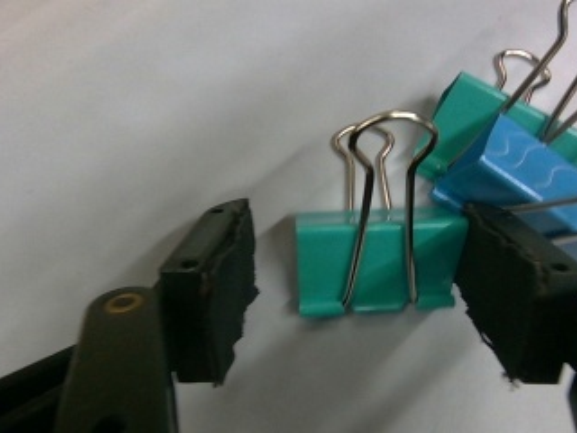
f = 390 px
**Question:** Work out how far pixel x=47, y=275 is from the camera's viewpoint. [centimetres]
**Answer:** 11.4 cm.

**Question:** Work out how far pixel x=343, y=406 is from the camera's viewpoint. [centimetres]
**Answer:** 10.5 cm.

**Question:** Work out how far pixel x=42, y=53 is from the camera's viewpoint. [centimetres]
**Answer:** 12.5 cm.

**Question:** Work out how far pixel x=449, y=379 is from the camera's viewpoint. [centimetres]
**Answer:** 10.6 cm.

